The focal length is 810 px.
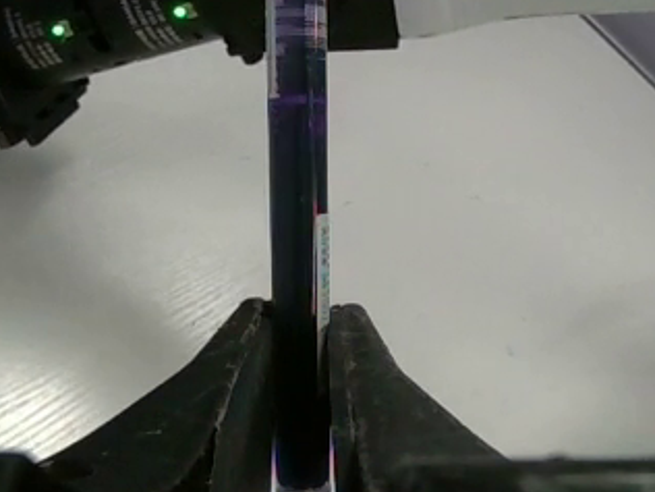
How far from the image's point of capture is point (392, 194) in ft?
1.874

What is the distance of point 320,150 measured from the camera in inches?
5.18

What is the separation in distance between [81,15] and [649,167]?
0.527 m

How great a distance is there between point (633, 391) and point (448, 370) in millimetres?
145

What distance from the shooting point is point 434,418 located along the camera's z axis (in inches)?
3.57

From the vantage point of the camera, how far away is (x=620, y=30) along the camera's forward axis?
83.4 centimetres

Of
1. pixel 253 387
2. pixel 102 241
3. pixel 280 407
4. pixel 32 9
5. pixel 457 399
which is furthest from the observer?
pixel 457 399

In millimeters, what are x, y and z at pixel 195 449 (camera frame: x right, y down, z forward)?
(-13, 20, 82)

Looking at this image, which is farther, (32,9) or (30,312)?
(30,312)

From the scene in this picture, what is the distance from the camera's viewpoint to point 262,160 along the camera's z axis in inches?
21.40

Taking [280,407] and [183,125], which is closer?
[280,407]

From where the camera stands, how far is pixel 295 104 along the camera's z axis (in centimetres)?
12.9

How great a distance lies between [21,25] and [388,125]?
12.23 inches

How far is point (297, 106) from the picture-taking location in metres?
0.129

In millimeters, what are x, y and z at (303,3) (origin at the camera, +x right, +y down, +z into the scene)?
(-4, -38, 128)

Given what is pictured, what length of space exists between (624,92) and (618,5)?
1.591 ft

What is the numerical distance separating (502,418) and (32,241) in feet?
0.981

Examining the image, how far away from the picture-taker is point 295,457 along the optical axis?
132mm

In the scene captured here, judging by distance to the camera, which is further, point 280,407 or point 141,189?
point 141,189

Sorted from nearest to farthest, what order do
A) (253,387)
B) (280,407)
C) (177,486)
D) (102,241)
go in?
(177,486)
(253,387)
(280,407)
(102,241)

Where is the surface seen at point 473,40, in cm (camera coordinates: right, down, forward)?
(12.8, -18.0, 70.5)

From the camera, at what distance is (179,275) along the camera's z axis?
18.70 inches

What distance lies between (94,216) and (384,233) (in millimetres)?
190
